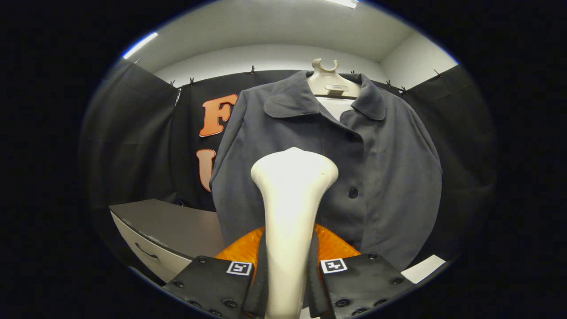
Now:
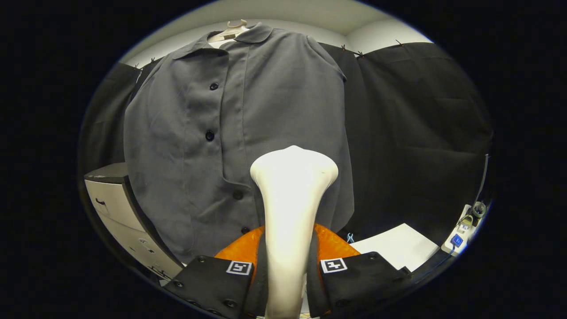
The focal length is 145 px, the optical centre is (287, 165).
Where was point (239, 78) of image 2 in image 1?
[378, 179]
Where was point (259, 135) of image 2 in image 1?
[387, 235]
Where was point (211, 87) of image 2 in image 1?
[352, 188]
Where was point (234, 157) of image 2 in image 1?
hidden
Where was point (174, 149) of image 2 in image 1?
hidden
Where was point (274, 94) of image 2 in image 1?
[402, 198]
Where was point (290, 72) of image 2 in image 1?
[412, 171]
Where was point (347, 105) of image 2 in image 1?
hidden
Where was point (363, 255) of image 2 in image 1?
on the gripper
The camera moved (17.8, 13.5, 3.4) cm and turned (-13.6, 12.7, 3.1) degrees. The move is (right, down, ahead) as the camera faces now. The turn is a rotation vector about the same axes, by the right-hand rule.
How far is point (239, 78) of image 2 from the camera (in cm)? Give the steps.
Match in image 1: (378, 179)
Lens distortion: too large to triangulate
Estimated depth ≈ 19.2 cm
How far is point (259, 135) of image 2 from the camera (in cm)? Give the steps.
Match in image 1: (387, 235)
Lens distortion: too large to triangulate
Estimated depth ≈ 21.1 cm
